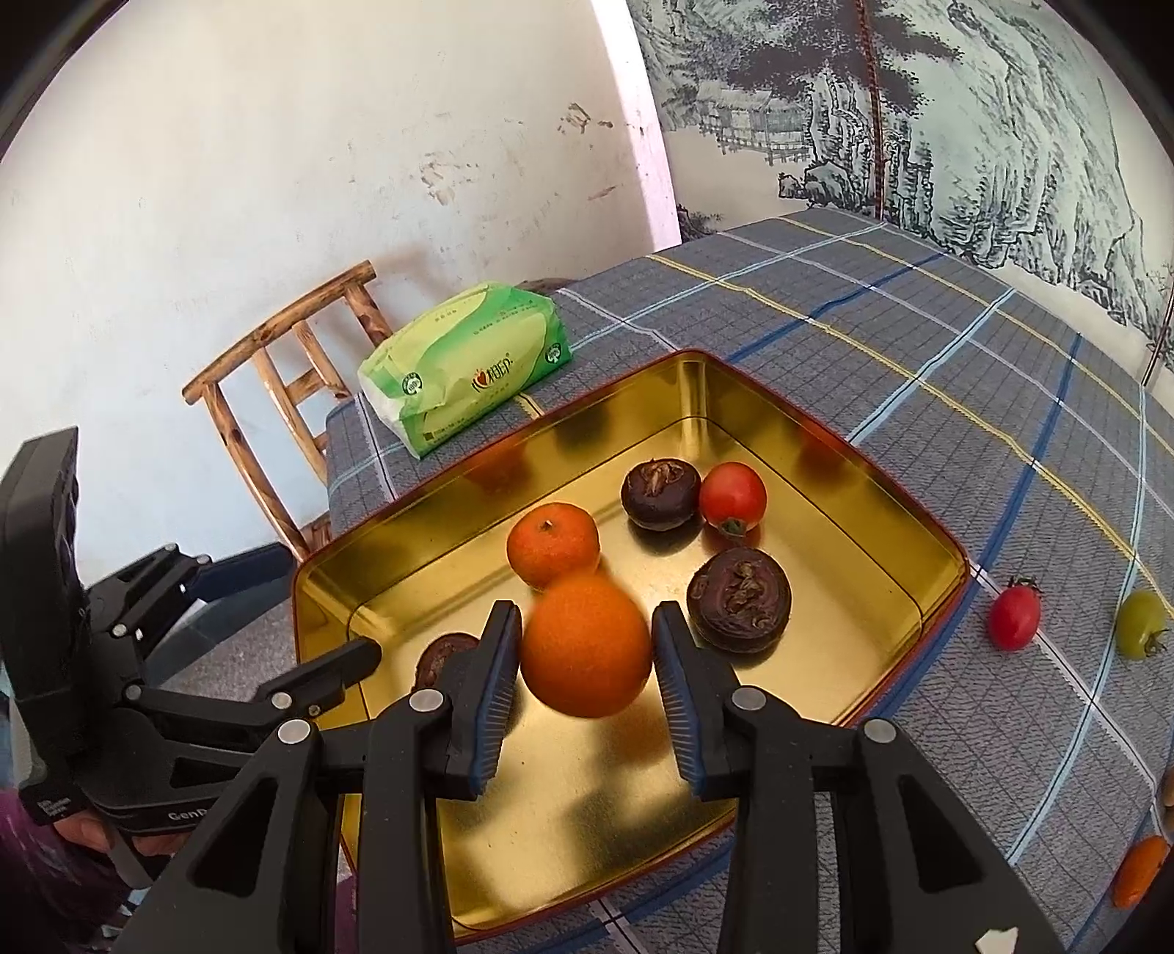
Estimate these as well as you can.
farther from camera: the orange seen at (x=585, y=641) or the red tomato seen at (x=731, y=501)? the red tomato
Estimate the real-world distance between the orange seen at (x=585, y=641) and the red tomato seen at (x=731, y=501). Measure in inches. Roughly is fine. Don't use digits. four inches
